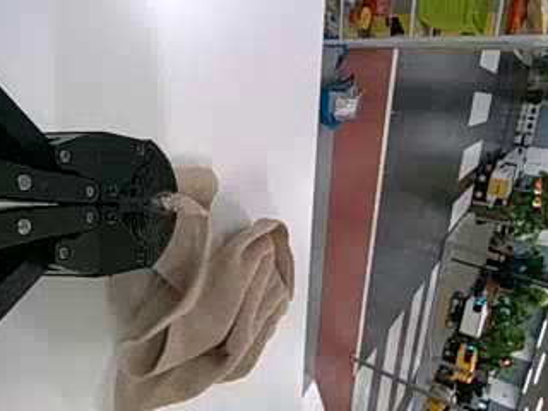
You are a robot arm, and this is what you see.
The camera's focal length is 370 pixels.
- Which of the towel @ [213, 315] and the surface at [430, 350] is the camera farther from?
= surface at [430, 350]
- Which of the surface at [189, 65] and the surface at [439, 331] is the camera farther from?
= surface at [439, 331]
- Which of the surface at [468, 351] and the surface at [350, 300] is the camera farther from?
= surface at [468, 351]
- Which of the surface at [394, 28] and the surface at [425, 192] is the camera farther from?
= surface at [425, 192]
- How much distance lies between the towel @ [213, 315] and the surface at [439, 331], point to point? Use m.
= 8.01
